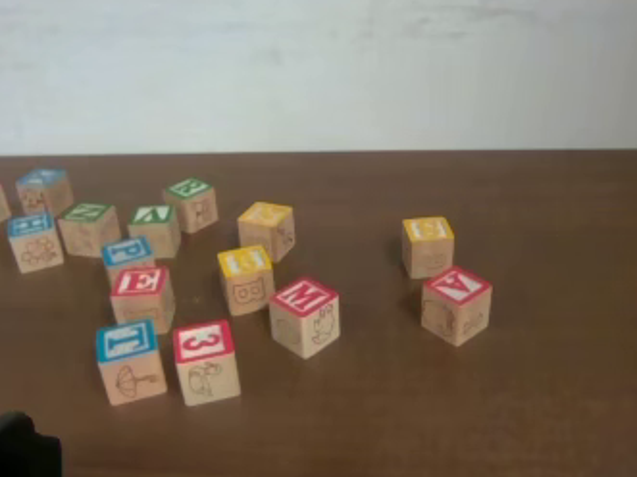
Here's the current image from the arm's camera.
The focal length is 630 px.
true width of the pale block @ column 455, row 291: 0.040 m
